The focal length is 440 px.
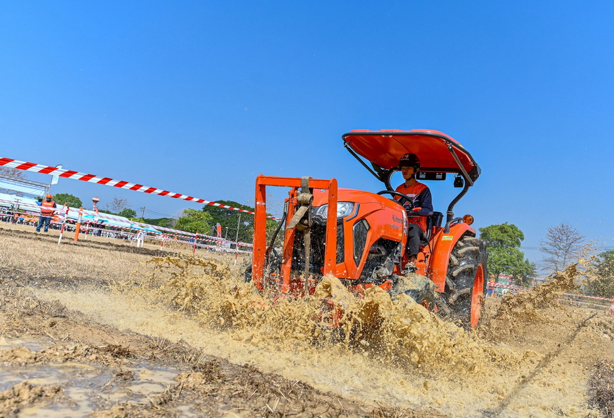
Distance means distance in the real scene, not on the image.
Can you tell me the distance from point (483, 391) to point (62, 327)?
3295mm

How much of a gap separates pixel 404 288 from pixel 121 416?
294 cm

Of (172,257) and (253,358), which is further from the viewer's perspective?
(172,257)

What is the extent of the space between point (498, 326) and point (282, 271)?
403 cm

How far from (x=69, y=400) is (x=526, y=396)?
127 inches

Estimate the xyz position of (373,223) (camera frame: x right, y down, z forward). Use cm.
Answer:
(70, 15, 468)

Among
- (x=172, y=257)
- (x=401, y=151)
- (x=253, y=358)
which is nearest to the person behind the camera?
(x=253, y=358)

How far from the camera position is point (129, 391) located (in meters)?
2.30

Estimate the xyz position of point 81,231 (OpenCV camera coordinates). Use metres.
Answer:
(-11.91, 1.19, 23.39)

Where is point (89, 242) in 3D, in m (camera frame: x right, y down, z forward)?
(-6.78, 1.06, 13.82)

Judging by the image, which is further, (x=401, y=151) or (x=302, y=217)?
(x=401, y=151)

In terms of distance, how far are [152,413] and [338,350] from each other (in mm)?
2052

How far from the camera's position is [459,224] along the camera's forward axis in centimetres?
641

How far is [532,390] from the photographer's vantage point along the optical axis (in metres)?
3.68

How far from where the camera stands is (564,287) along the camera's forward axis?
6.76 metres

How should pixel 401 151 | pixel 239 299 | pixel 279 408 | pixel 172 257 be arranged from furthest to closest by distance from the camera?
1. pixel 401 151
2. pixel 172 257
3. pixel 239 299
4. pixel 279 408

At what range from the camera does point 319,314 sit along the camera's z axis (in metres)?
3.94

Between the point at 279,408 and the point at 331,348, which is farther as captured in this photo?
the point at 331,348

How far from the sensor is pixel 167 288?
5.03 meters

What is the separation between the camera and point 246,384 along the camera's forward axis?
261 cm

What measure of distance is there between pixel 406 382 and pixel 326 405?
1.10 meters

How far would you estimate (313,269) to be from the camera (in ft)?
15.4

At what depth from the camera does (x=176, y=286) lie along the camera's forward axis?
16.2 feet
